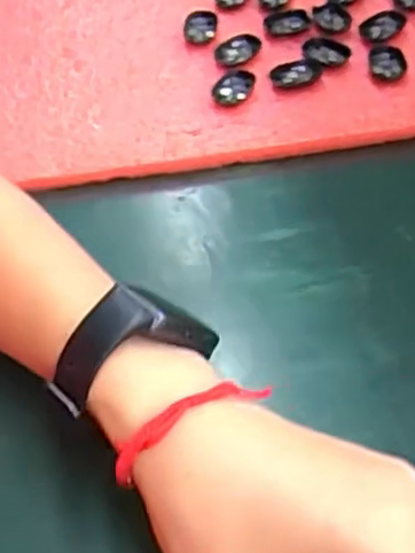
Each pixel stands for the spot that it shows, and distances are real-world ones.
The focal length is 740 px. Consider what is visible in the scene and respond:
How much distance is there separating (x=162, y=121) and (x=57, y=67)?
8.0cm

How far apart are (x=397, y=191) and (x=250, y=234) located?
0.075 meters

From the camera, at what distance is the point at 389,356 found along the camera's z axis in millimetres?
313

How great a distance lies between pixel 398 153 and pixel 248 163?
0.249 ft

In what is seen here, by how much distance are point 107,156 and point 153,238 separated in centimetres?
5.7

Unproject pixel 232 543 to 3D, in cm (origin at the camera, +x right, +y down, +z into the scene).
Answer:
(0.7, 7.4, 19.9)

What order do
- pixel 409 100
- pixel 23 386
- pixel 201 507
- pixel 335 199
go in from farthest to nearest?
pixel 409 100 > pixel 335 199 > pixel 23 386 > pixel 201 507

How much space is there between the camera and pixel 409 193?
0.367 meters

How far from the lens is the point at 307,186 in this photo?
37.0cm

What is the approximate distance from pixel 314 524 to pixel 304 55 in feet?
0.973

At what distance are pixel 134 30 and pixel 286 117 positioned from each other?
113mm

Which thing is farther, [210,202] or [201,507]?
[210,202]

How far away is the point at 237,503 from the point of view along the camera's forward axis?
201mm

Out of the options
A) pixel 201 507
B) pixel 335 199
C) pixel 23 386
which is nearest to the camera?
pixel 201 507

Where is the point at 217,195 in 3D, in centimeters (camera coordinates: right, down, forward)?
(0.5, -4.0, 37.7)

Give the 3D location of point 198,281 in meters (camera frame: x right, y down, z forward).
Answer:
(-0.004, 0.003, 0.346)

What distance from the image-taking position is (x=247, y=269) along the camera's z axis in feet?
1.141

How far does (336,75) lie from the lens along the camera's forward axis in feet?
1.359

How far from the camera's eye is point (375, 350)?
31.5 cm

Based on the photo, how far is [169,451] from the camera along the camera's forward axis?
0.707 feet

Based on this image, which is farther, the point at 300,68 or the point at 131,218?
the point at 300,68

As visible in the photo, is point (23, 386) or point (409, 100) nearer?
point (23, 386)

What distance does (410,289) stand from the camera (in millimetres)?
334
